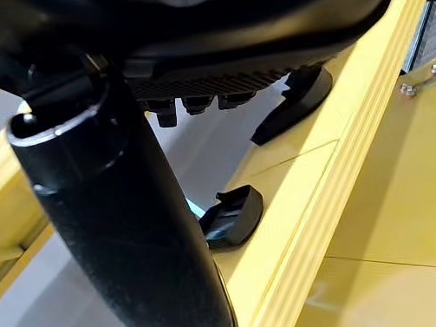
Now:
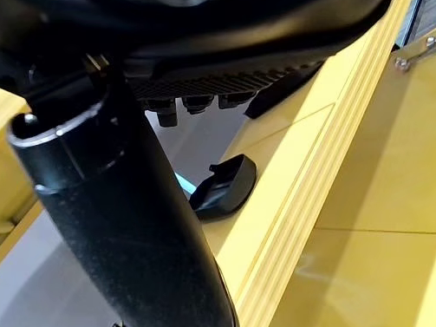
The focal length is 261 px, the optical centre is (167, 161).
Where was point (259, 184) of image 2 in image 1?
[266, 215]
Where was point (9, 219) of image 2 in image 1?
[18, 244]
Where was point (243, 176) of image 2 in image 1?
[249, 207]
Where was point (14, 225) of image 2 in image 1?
[23, 250]
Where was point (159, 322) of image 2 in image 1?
on the gripper
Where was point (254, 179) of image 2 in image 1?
[261, 211]
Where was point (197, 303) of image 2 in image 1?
on the gripper
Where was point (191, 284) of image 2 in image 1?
on the gripper
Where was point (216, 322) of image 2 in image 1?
on the gripper
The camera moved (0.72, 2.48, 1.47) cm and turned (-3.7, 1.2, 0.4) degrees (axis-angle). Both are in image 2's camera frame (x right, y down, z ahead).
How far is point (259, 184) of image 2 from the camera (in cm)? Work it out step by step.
Match in image 1: (266, 215)
Lens distortion: small
Without the rotation = (266, 215) rotated by (3.7, -1.2, -0.4) degrees = (259, 197)
Parallax in y = 197 - 184 = 13 px
Pixels from centre = 197 - 161 = 36 px
Depth = (focal length * move down - pixels from centre * move ahead) / parallax = (261 * 2.48 - 36 * 1.47) / 13 = (647.28 - 52.92) / 13 = 594.36 / 13 = 45.7 cm
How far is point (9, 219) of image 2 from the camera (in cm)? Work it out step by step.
Match in image 1: (18, 244)
Lens distortion: small
Without the rotation = (18, 244) rotated by (3.7, -1.2, -0.4) degrees = (14, 228)
Parallax in y = 228 - 219 = 9 px, too small to triangulate
Estimated depth: about 65.6 cm
